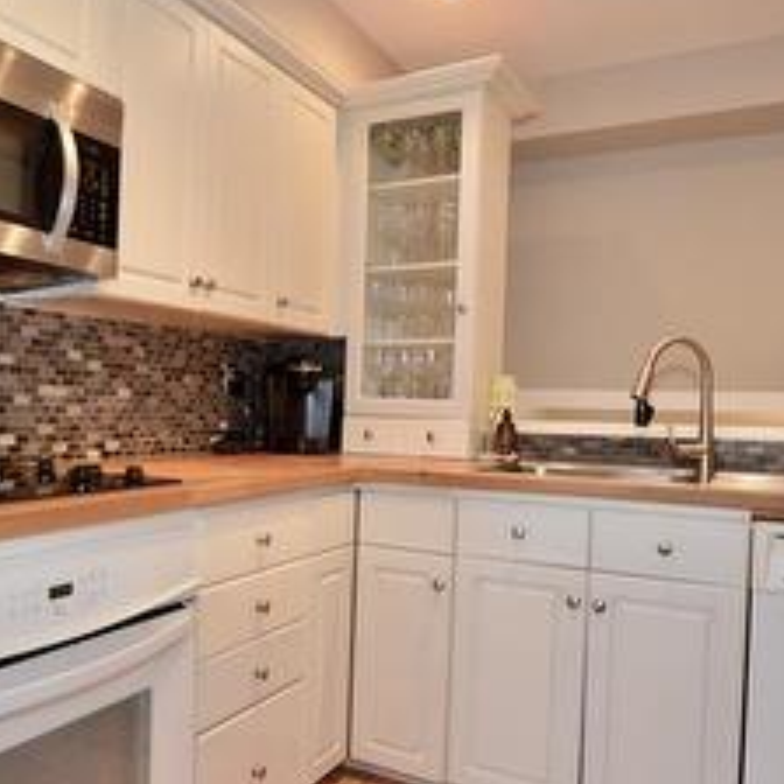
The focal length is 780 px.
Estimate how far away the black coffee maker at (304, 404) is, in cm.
267.4
